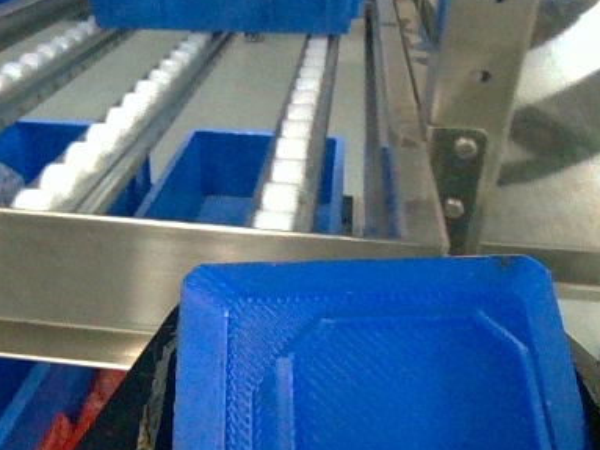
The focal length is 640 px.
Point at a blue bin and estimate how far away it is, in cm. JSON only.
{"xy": [364, 400], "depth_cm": 6.6}
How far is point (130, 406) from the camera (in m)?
0.073
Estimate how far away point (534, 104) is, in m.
0.697
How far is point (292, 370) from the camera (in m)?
0.066
